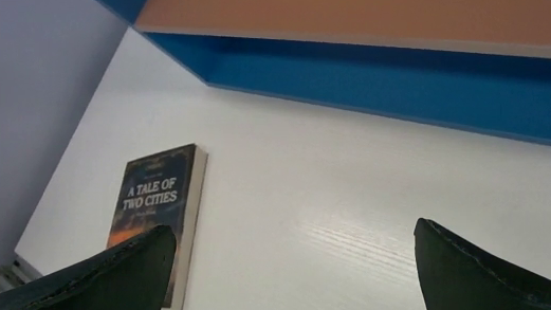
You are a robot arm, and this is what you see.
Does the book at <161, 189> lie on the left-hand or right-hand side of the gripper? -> left
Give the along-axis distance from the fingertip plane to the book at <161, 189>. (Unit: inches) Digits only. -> 10.3
